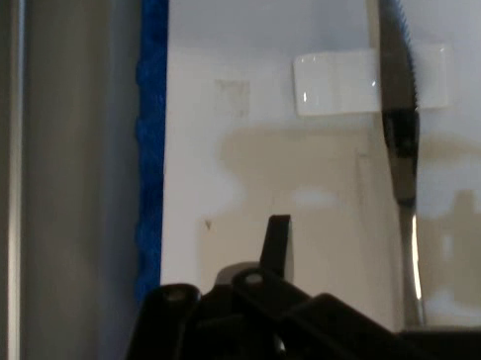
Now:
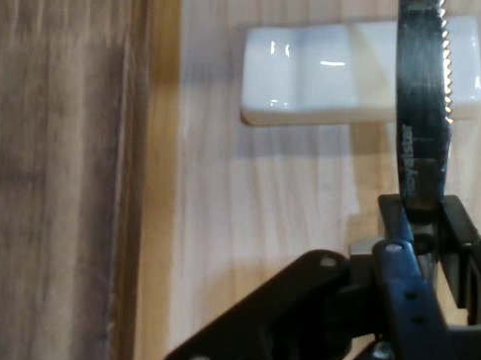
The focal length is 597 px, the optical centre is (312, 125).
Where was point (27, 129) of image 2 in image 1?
out of view
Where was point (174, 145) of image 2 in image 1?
out of view
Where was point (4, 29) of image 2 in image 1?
out of view
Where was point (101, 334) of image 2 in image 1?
out of view
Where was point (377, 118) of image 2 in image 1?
out of view
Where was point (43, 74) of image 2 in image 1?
out of view
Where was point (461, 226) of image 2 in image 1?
on the gripper
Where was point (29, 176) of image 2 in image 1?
out of view
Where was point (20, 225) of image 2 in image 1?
out of view
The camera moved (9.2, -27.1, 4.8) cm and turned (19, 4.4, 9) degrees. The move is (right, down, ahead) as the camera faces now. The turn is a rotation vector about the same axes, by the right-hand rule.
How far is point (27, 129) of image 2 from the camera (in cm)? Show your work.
In image 1: out of view, so can't triangulate
Estimated depth: about 17.5 cm
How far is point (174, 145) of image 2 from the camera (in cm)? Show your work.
In image 1: out of view, so can't triangulate
Estimated depth: about 28.6 cm
